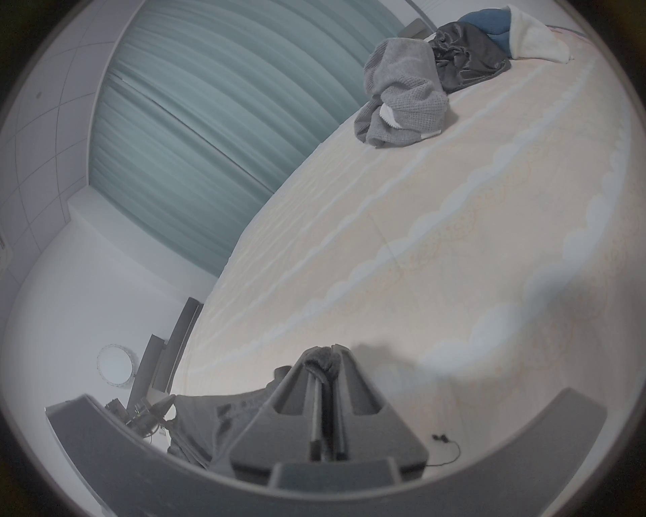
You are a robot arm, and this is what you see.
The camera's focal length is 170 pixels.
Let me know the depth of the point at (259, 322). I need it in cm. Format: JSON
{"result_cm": 21.4}
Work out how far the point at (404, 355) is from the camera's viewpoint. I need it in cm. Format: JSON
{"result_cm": 7.6}
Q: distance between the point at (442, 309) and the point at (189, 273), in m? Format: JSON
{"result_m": 2.699}
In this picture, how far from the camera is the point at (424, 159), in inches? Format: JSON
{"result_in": 5.6}
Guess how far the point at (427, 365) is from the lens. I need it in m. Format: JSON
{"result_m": 0.065}
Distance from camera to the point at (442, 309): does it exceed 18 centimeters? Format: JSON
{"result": false}
